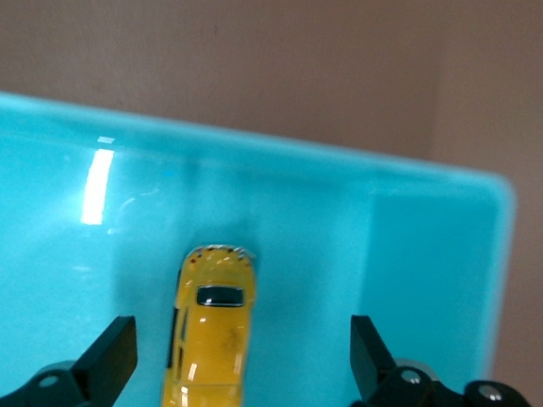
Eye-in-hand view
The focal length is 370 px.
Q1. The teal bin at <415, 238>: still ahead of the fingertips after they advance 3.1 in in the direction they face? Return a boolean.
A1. False

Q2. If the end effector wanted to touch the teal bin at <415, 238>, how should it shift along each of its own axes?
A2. Right 0.098 m, then up 0.026 m, then forward 0.054 m.

